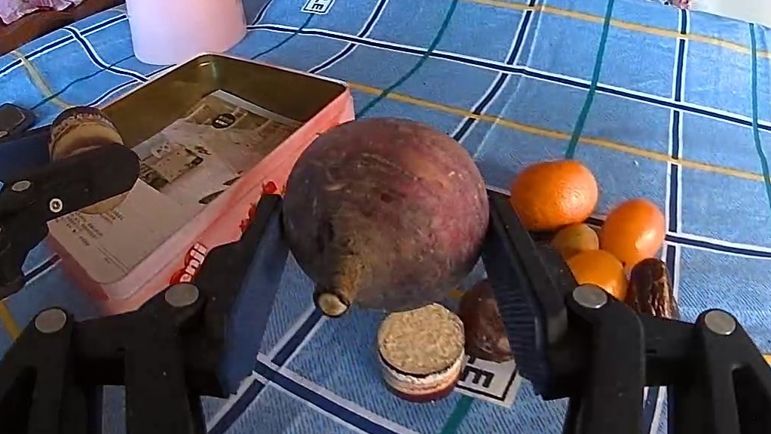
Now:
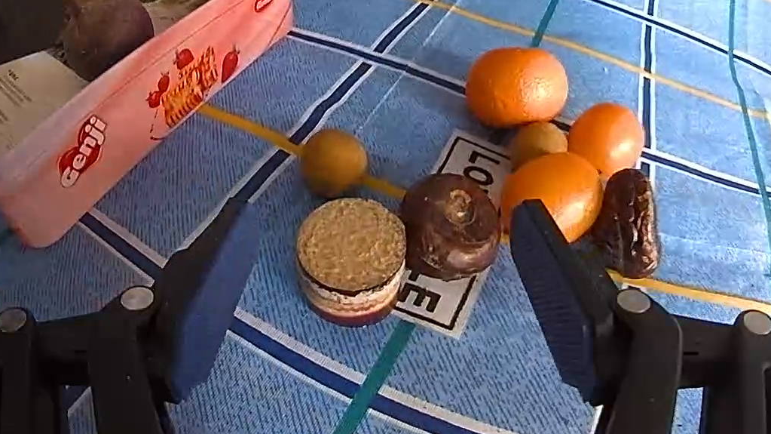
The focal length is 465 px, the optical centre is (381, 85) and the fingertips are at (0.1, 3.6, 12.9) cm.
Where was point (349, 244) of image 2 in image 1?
[419, 339]
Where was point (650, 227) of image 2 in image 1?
[666, 306]
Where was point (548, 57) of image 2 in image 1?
[579, 167]
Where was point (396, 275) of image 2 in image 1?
[457, 360]
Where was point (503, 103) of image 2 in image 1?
[542, 212]
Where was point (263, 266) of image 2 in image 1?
[348, 358]
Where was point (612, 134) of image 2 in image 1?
[636, 227]
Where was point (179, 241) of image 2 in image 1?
[275, 341]
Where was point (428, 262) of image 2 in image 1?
[483, 348]
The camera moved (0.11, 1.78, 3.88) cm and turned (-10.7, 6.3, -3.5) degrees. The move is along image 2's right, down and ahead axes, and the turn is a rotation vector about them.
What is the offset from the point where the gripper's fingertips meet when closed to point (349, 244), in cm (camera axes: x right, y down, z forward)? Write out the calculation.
In image 1: (419, 339)
Lens distortion: too large to triangulate
Depth by eye ≈ 13.2 cm
Right of the camera ≈ -1.0 cm
Down from the camera ≈ 4.7 cm
From the fingertips = (right, down, depth) − fingertips = (-1.0, 4.7, 13.2) − (0.1, 3.6, 12.9) = (-1.1, 1.1, 0.3) cm
Between the fingers? maybe
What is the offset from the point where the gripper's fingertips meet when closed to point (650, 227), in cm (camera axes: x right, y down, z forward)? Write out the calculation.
In image 1: (666, 306)
Lens distortion: too large to triangulate
Depth by eye ≈ 13.9 cm
Right of the camera ≈ 9.5 cm
Down from the camera ≈ 5.0 cm
From the fingertips = (right, down, depth) − fingertips = (9.5, 5.0, 13.9) − (0.1, 3.6, 12.9) = (9.4, 1.4, 1.0) cm
Between the fingers? no
